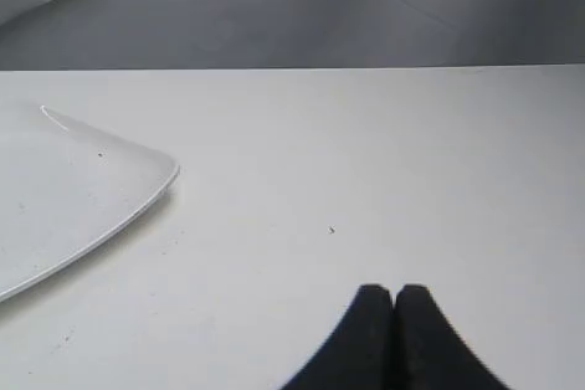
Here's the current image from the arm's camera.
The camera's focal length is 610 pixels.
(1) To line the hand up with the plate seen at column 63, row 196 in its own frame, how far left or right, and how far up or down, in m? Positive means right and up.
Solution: (-0.230, -0.087)
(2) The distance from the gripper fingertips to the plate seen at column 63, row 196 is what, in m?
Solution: 0.403
